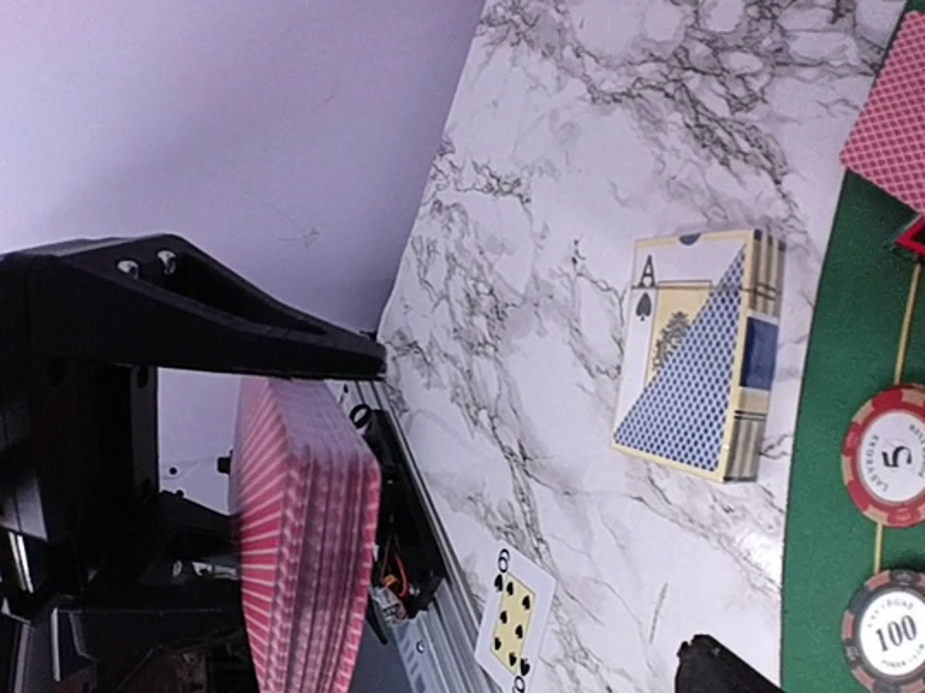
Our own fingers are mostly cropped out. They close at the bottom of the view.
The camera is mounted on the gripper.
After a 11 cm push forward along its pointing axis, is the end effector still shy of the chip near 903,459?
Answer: nope
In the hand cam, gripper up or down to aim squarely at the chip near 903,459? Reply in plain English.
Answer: Move up in the image.
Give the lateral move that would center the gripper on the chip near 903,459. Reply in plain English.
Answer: Close to 13.7 cm to the right.
